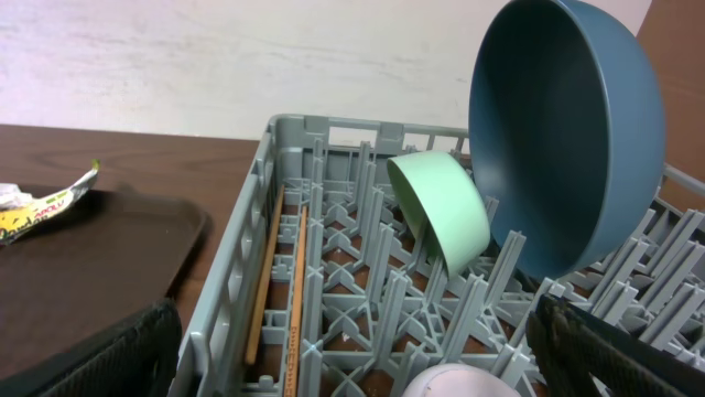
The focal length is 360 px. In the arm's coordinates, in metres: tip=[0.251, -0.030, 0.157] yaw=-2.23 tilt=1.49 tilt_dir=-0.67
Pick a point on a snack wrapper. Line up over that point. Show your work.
Snack wrapper: at (38, 210)
Spot straight below the gripper: below the picture
Offset right in the picture ≈ -0.297 m
Offset up in the picture ≈ 0.229 m
Picture right, in the arm's axes = (cos(yaw), sin(yaw)) = (cos(-2.23), sin(-2.23)) = (-0.612, -0.790)
Picture up, in the arm's axes = (-sin(yaw), cos(yaw)) = (0.790, -0.612)
Move = offset right × picture right + offset up × picture up = -0.297 × (-0.612, -0.790) + 0.229 × (0.790, -0.612) = (0.363, 0.094) m
Target = tip + move = (0.251, -0.030) + (0.363, 0.094) = (0.614, 0.064) m
Length of the move = √(0.363² + 0.094²) = 0.375 m
Lined up before the move (within 0.02 m)? 0.375 ≥ 0.02, so no
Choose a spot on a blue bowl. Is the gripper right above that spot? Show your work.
Blue bowl: at (568, 122)
Spot straight below the gripper: below the picture
Offset right in the picture ≈ 0.165 m
Offset up in the picture ≈ 0.197 m
Picture right, in the arm's axes = (cos(yaw), sin(yaw)) = (cos(-2.23), sin(-2.23)) = (-0.612, -0.790)
Picture up, in the arm's axes = (-sin(yaw), cos(yaw)) = (0.790, -0.612)
Move = offset right × picture right + offset up × picture up = 0.165 × (-0.612, -0.790) + 0.197 × (0.790, -0.612) = (0.055, -0.251) m
Target = tip + move = (0.251, -0.030) + (0.055, -0.251) = (0.306, -0.281) m
Length of the move = √(0.055² + (-0.251)²) = 0.257 m
Lined up (within 0.02 m)? 0.257 ≥ 0.02, so no
